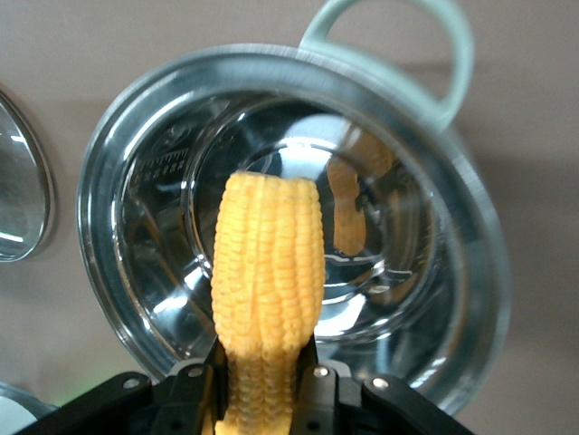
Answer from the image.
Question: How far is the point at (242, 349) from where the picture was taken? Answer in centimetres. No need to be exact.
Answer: 12

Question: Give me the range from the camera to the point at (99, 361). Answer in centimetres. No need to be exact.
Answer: 48

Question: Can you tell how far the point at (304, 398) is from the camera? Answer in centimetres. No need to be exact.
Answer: 10

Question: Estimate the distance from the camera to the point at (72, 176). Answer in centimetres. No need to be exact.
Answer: 38

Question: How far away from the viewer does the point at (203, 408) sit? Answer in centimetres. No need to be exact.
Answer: 9

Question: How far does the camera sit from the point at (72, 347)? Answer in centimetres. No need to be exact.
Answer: 49

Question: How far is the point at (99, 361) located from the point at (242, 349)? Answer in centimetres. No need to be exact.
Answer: 46

